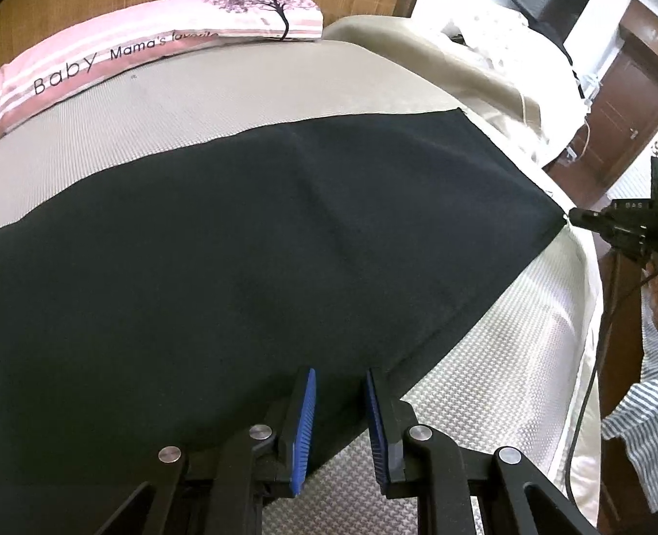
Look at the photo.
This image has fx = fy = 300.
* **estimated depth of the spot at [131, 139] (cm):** 19.9
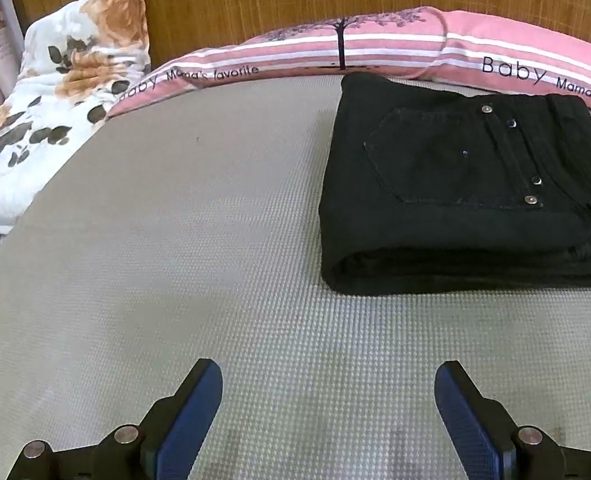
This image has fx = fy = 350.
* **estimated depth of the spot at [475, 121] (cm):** 26.3
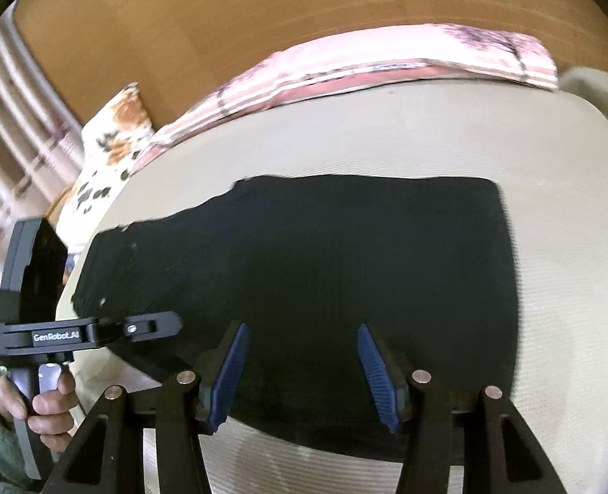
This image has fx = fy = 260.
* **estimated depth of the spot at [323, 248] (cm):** 21.3
